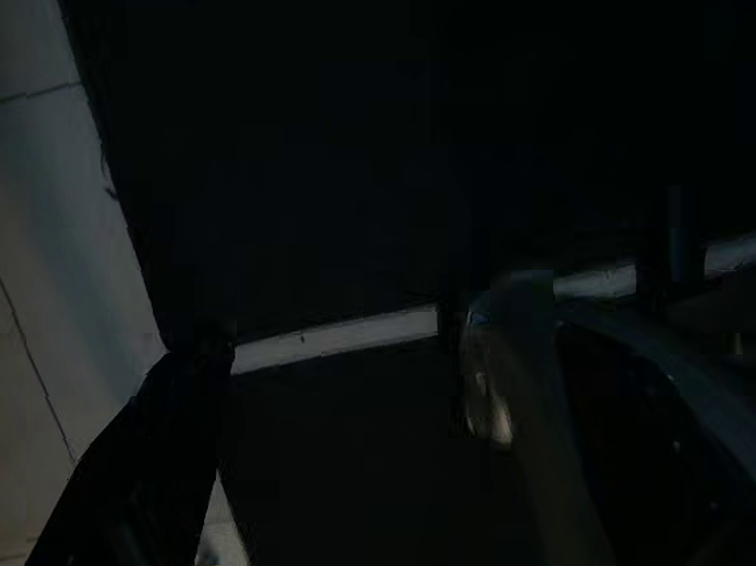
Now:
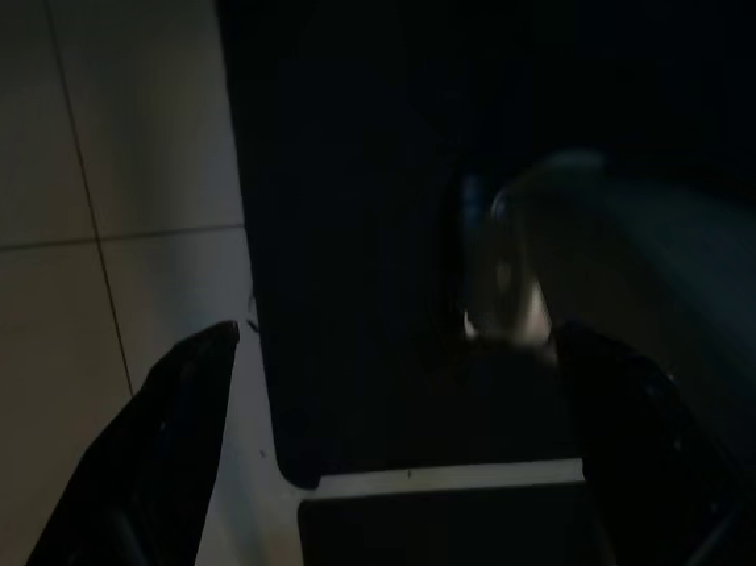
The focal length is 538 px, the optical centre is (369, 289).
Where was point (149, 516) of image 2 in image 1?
on the gripper
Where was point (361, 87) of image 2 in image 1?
out of view
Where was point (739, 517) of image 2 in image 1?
on the gripper
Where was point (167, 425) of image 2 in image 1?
on the gripper
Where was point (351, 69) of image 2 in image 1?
out of view
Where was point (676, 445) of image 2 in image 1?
on the gripper
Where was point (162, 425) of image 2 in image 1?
on the gripper
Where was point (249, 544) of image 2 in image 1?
hidden
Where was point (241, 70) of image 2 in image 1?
out of view
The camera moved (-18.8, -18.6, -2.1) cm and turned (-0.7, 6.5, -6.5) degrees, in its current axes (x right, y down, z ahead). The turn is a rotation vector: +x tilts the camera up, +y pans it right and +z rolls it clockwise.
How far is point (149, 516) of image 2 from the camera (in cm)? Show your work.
Same point in image 1: it moves with the camera, so can't triangulate
Estimated depth ~ 7.1 cm
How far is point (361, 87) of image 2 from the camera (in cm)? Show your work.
Same point in image 1: out of view, so can't triangulate
Estimated depth ~ 50.7 cm
